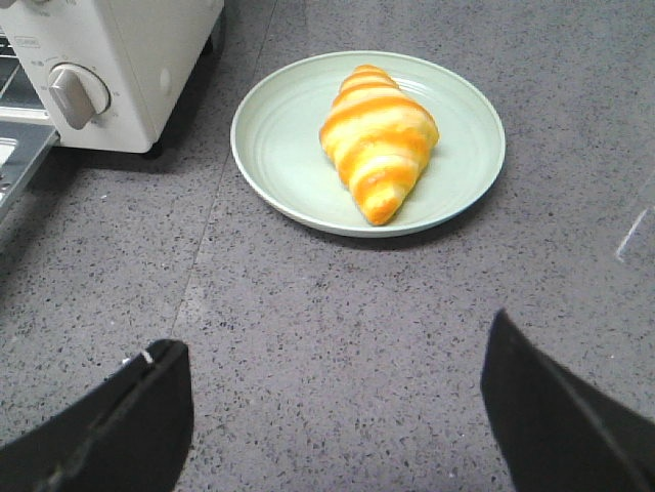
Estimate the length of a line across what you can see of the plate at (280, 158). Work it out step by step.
Physical size ≈ 19.1 cm
Edge pixels: (231, 144), (504, 144)
Apparent size = 504 − 231 = 273 px
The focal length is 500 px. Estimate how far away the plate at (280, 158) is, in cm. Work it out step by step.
Depth = focal length × physical size ÷ apparent size = 500 × 19.1 ÷ 273 = 35.0 cm
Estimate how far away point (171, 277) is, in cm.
32.0
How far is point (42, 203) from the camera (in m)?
0.359
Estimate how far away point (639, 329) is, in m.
0.294
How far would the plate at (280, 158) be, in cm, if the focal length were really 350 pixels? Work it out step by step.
Depth = focal length × physical size ÷ apparent size = 350 × 19.1 ÷ 273 = 24.5 cm
